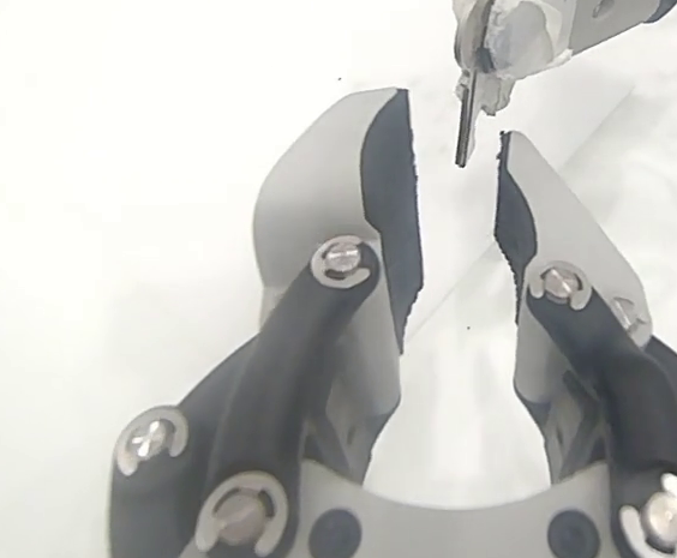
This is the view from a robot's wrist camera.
Calculate the distance from the surface at (55, 15) to the surface at (213, 17). Report lengths in cm. Return JSON.
Answer: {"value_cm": 10}
The surface at (55, 15) and the surface at (277, 313): which one is nearer to the camera? Return JSON.
Answer: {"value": "surface at (277, 313)"}
What's the depth of the surface at (627, 384) in this frame (cm)? Return JSON.
Answer: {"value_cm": 7}
From the camera's point of view, is the surface at (220, 321) more than 70 cm away? Return JSON.
Answer: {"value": false}
Tell me the distance from the camera to the surface at (327, 103). Report lengths in cm. Return JSON.
Answer: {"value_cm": 35}
Which sits further from the lens, the surface at (213, 17) or the surface at (501, 293)? Return JSON.
Answer: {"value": "surface at (213, 17)"}
